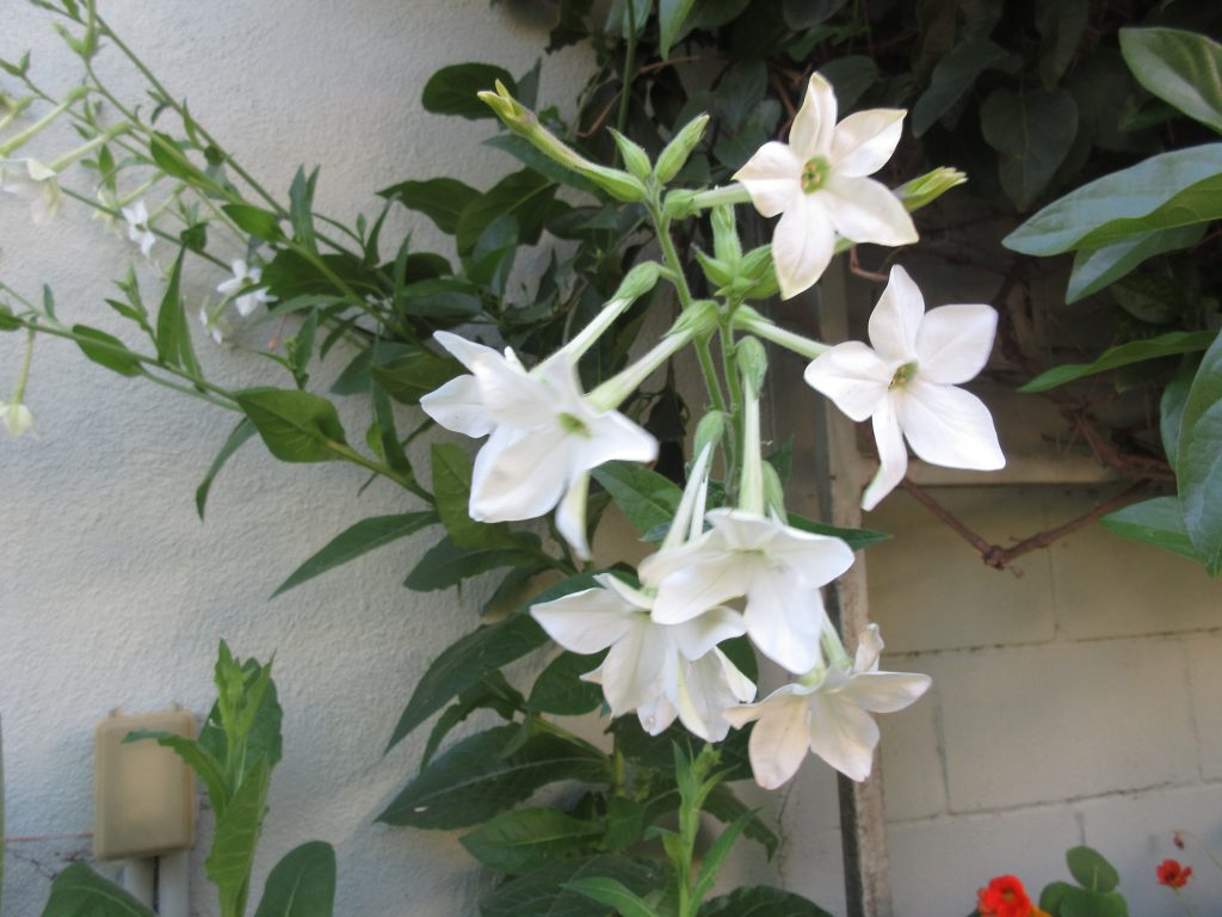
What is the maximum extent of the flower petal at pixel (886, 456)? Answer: ~26 mm
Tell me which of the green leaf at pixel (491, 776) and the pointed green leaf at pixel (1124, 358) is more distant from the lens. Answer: the green leaf
